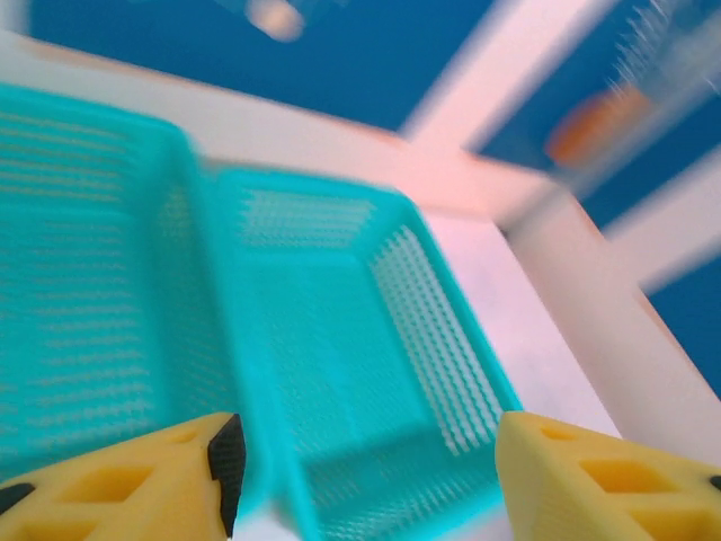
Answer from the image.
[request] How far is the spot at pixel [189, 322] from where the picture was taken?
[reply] 36.1 centimeters
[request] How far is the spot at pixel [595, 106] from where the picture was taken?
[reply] 68.5 centimeters
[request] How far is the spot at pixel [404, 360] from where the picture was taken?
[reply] 52.3 centimeters
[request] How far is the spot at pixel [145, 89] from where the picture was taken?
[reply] 42.1 centimeters
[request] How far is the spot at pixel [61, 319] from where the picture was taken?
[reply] 35.8 centimeters
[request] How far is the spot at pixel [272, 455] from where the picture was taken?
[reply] 28.4 centimeters
